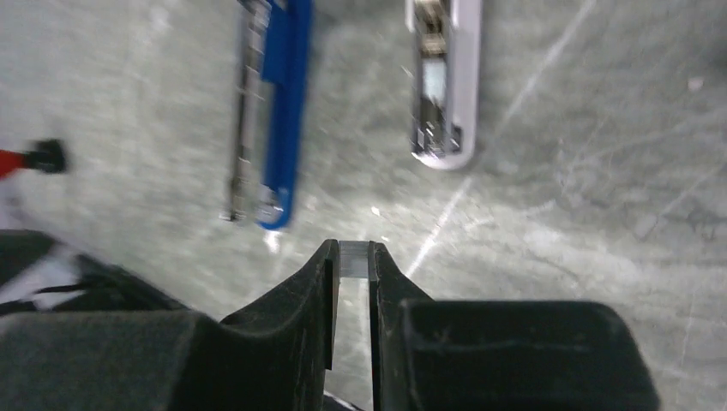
Along the optical axis, point column 147, row 62 is offset behind point column 337, row 35 by 93 mm.
Along the optical axis, point column 125, row 191 is offset behind point column 184, row 169 by 62 mm.
The estimated depth of point column 573, row 180 from the camera is 165 mm.
The depth of point column 670, row 219 is 151 mm.
Point column 667, row 306 has a depth from the camera of 160 mm.
